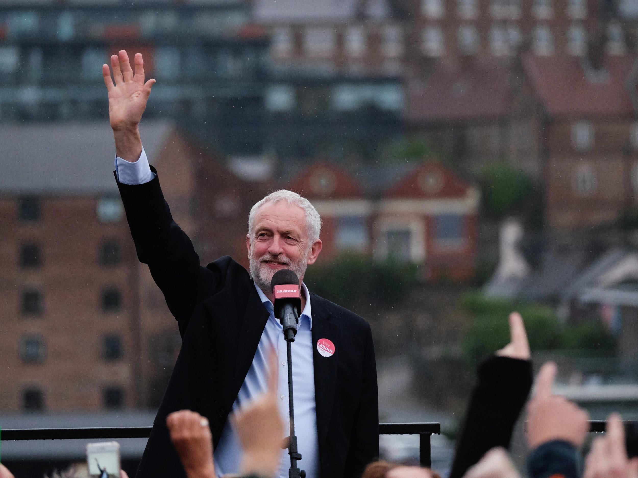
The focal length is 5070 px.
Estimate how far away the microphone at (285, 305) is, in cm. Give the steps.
Opposite edges: (283, 269), (290, 341)
Physical size parallel to the image plane ~ 16.8 cm
Apparent size = sqrt((290 - 283)**2 + (341 - 269)**2) = 72 px
Distance = focal length * physical size / apparent size = 5070 * 16.8 / 72 = 1183.0 cm
